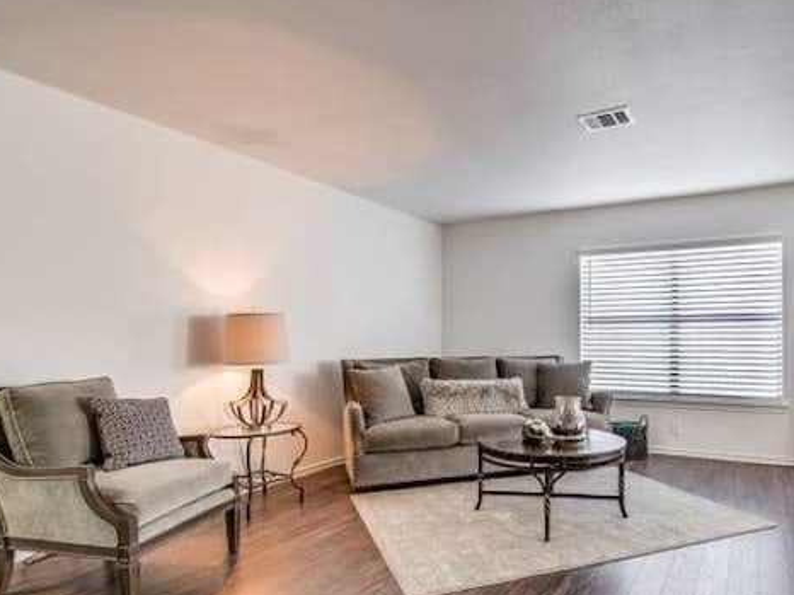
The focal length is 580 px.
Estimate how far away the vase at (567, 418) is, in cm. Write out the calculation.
Opposite edges: (569, 395), (569, 440)
Actual size ≈ 29.4 cm
Size in pixels = 440 - 395 = 45 px
Depth = focal length · actual size / size in pixels = 580 · 29.4 / 45 = 378.9 cm
